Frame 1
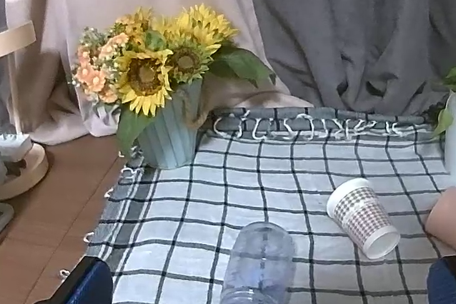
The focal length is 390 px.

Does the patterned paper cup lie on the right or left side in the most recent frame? right
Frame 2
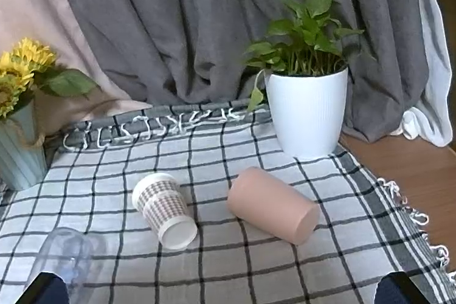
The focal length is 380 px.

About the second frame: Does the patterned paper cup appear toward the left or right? left
